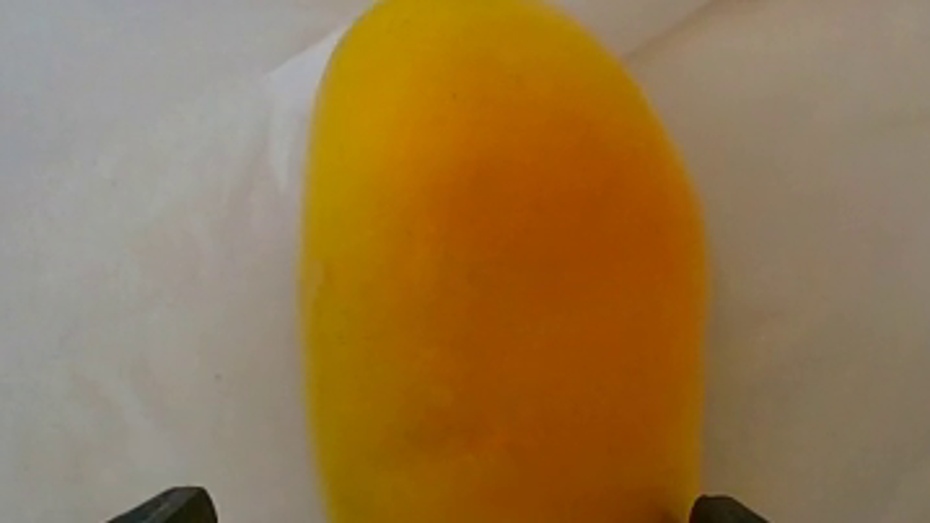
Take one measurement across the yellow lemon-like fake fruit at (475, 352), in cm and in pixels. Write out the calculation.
Real size ≈ 6.6 cm
Endpoints: (305, 345), (703, 363)
Size in pixels = sqrt((703 - 305)^2 + (363 - 345)^2) = 398 px
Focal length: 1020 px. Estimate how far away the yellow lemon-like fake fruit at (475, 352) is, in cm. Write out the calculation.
Distance = focal length * real size / size in pixels = 1020 * 6.6 / 398 = 16.9 cm
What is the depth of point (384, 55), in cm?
16.5
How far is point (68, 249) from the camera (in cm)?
21.8
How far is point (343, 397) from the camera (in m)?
0.163
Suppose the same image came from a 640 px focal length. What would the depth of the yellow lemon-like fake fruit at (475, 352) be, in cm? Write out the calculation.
Distance = focal length * real size / size in pixels = 640 * 6.6 / 398 = 10.6 cm
